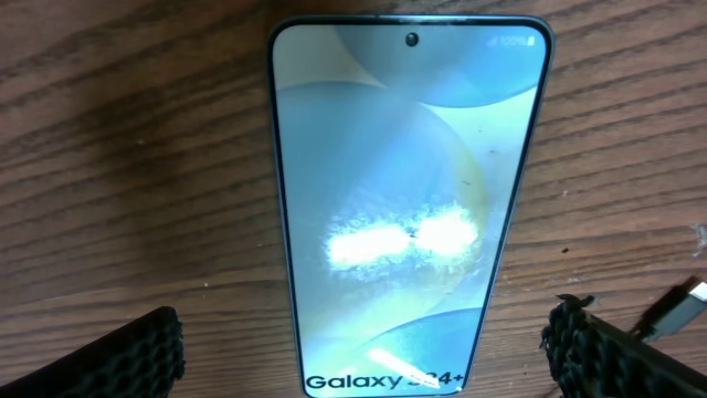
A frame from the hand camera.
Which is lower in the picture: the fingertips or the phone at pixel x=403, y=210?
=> The fingertips
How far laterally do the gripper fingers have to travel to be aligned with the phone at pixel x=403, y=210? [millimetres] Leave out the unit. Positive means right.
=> 17
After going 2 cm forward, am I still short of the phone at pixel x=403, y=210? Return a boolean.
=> True
